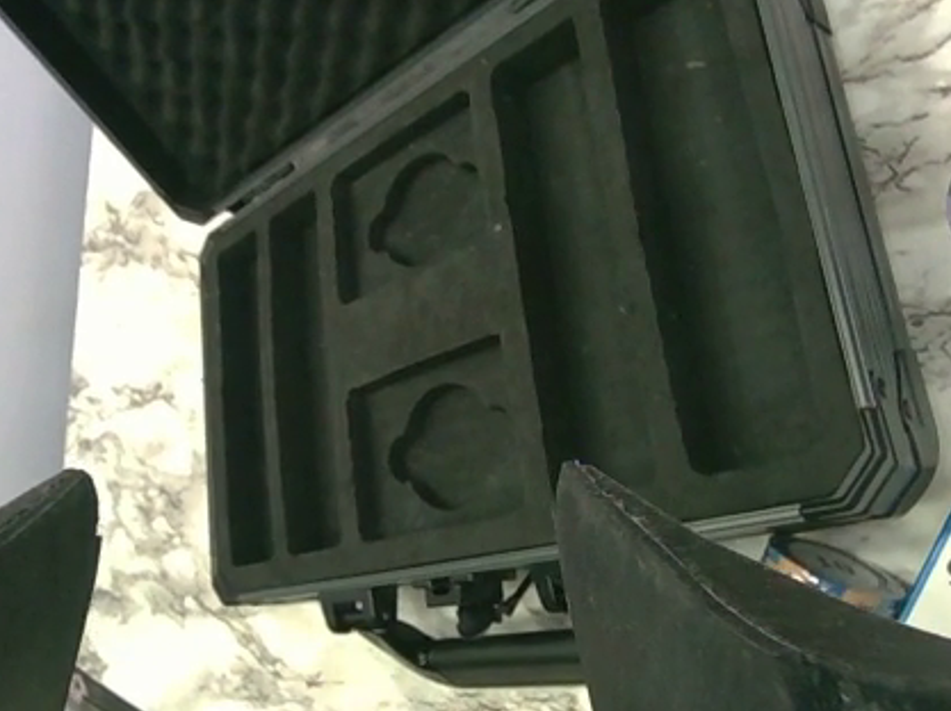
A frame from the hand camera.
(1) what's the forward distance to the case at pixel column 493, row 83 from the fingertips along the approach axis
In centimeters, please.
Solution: around 23.8 centimeters
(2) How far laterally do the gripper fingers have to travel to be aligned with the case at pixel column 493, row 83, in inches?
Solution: right by 2.4 inches
